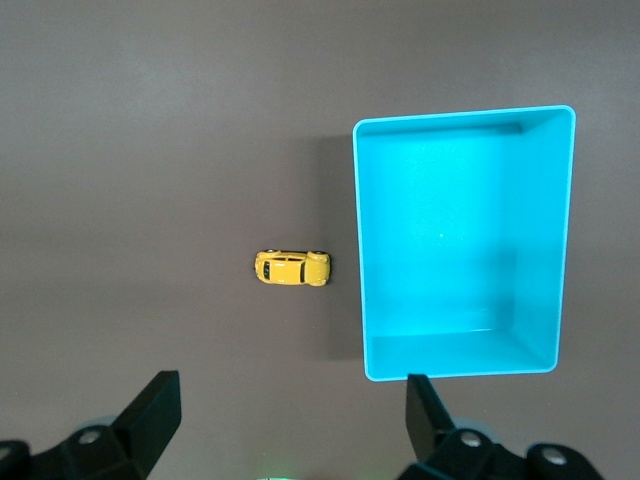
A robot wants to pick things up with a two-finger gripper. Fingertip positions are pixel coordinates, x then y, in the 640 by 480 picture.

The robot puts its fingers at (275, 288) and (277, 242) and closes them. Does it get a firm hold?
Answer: Yes

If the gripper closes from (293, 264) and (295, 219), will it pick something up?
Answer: No

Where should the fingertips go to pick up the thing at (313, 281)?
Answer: [[292, 245], [292, 286]]

